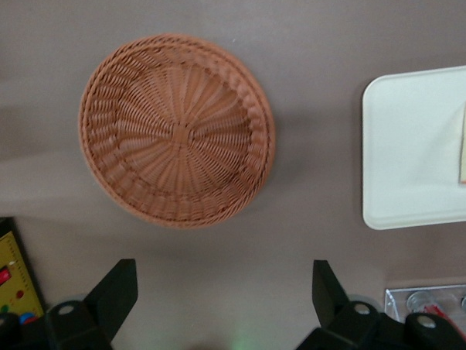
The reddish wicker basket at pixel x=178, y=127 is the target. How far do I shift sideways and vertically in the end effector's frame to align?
left by 10.1 cm and up by 6.4 cm
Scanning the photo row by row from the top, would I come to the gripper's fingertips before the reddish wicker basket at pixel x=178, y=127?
no
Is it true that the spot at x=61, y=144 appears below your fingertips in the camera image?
no
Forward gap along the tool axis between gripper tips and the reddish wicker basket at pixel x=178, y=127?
about 33.4 cm
